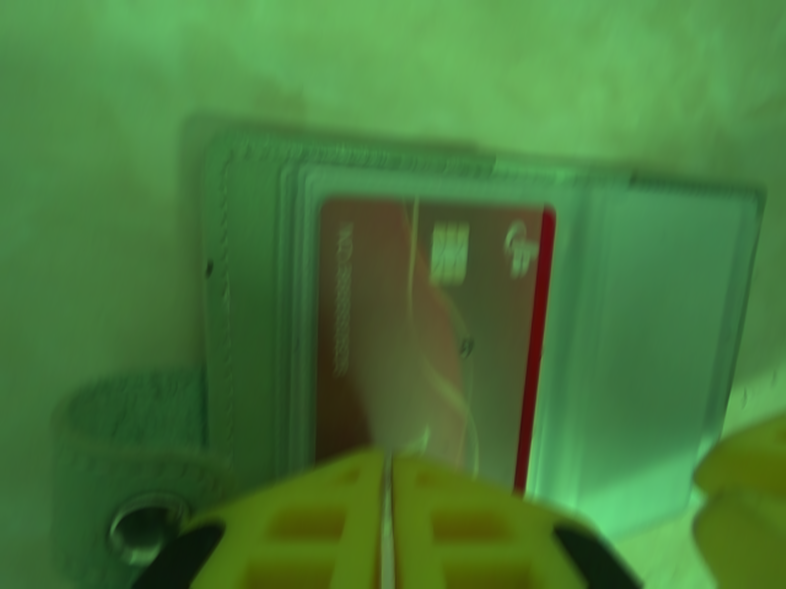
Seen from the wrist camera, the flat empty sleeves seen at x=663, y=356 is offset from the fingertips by 7.6 cm right.
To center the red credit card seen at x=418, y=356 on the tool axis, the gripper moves 0.6 cm right and 1.8 cm up.
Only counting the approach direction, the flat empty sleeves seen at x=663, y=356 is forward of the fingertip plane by 4.4 cm.
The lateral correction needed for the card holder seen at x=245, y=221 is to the left.
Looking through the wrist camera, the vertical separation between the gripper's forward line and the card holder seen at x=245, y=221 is 4.8 cm up.
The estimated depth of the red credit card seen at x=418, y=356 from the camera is 9.8 cm.
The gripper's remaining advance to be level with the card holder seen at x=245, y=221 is 1.0 cm.
